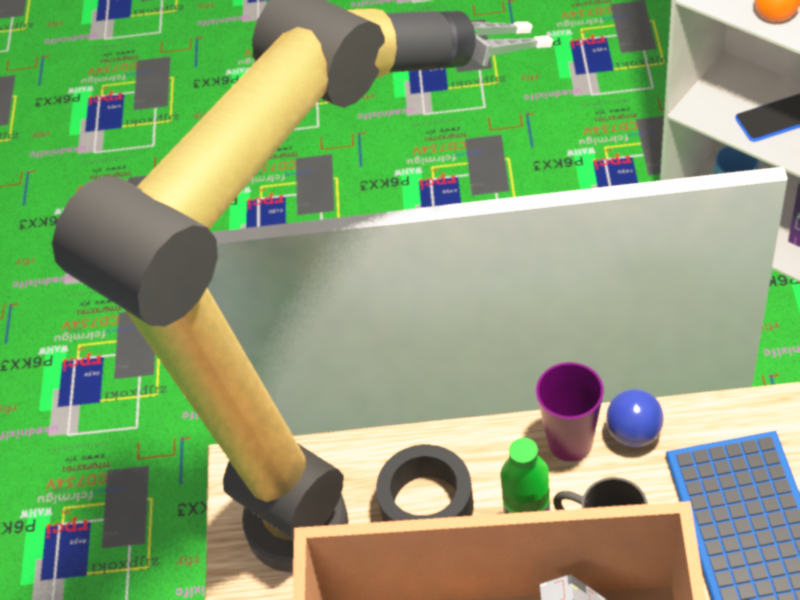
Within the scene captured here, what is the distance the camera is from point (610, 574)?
1538 millimetres

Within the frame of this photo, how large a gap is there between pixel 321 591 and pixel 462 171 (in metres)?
1.55

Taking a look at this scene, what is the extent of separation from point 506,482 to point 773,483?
318mm

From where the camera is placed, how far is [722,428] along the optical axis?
1.68 meters

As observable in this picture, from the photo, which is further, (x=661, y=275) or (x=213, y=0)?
(x=213, y=0)

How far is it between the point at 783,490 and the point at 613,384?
499 millimetres

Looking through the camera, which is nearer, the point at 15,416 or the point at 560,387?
the point at 560,387

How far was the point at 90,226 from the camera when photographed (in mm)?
1140

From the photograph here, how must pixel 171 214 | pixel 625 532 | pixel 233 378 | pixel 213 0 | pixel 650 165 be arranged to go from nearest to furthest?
pixel 171 214
pixel 233 378
pixel 625 532
pixel 650 165
pixel 213 0

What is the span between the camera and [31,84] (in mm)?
3249

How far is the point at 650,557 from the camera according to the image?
1.51 metres

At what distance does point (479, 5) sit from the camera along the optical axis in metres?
3.26

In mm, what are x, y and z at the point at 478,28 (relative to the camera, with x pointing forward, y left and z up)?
(1558, -85, 294)

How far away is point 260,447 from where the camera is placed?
4.688ft

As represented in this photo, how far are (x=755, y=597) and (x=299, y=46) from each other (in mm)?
752

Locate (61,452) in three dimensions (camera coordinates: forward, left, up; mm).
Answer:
(2645, 622, -280)

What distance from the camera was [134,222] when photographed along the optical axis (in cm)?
113.1
